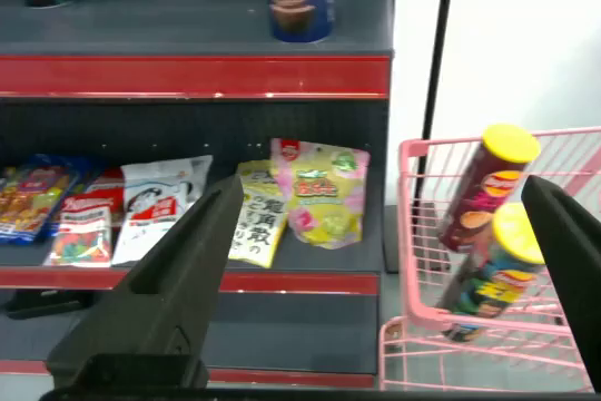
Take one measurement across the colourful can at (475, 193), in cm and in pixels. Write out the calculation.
Real span ≈ 20.8 cm
Edges: (441, 242), (522, 128)
Span in the image = √((522 - 441)² + (242 - 128)²) = 140 px
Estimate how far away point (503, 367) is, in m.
1.008
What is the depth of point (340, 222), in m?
0.657
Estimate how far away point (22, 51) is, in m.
0.369
